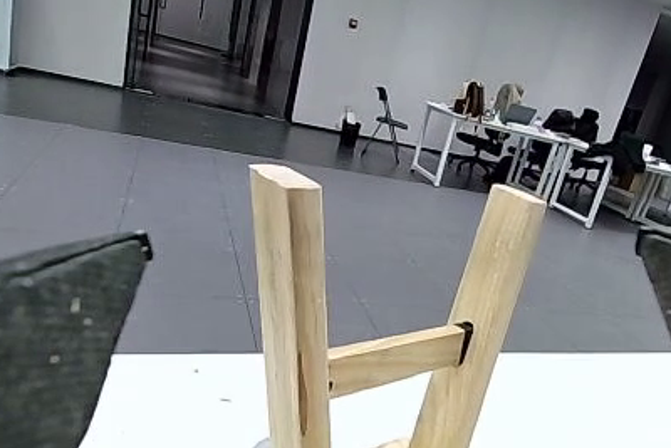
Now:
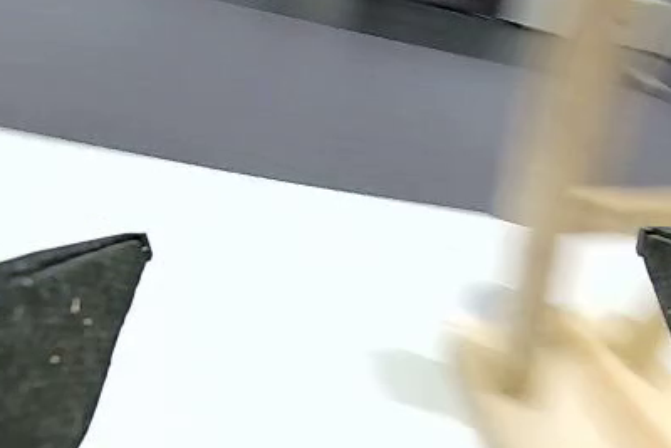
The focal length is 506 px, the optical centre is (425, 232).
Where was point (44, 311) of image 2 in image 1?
on the gripper
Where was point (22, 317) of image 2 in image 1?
on the gripper
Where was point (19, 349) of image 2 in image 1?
on the gripper
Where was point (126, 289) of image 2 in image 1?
on the gripper
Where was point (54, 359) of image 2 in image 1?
on the gripper
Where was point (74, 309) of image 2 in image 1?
on the gripper
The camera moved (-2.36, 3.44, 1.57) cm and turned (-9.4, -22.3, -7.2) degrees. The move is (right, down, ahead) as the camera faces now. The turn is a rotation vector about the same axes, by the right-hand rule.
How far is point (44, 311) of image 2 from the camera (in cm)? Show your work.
In image 1: it moves with the camera, so can't triangulate
Depth ≈ 7.2 cm
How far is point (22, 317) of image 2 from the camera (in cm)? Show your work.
In image 1: it moves with the camera, so can't triangulate
Depth ≈ 6.8 cm
